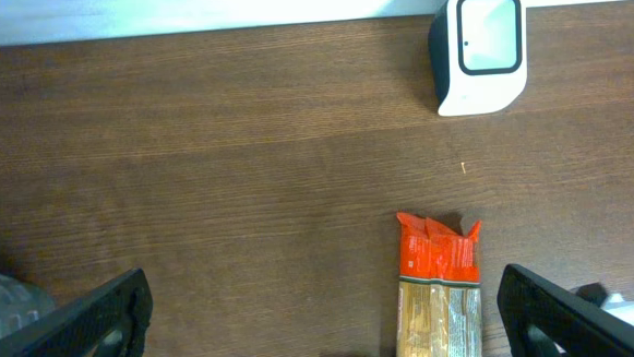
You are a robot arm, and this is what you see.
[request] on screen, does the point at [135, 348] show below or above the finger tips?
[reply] below
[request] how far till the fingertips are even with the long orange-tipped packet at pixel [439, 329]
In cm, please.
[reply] 16.7 cm
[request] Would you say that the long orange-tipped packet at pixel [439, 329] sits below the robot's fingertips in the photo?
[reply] yes
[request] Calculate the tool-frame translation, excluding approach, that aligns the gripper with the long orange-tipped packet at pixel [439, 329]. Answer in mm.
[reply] right: 109 mm / down: 227 mm
